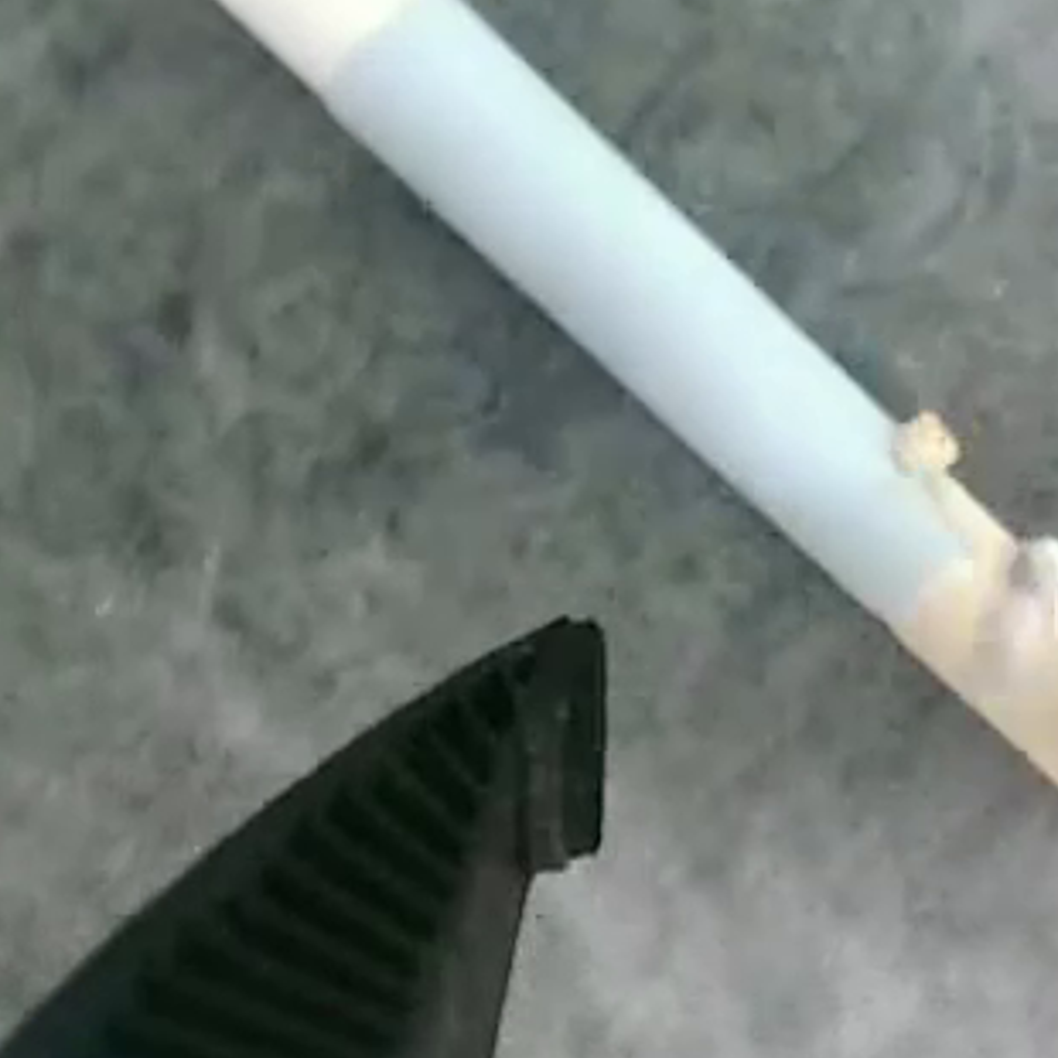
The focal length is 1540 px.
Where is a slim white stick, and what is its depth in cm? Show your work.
Location: (407, 66)
Edges: (638, 394), (745, 279)
Span in pixels = √((745 − 638)² + (394 − 279)²) = 157 px
Physical span ≈ 1.2 cm
Distance from the camera = focal length × physical span / span in pixels = 1540 × 1.2 / 157 = 11.8 cm
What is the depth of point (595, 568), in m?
0.12
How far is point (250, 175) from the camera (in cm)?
11.5
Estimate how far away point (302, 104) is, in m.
0.11
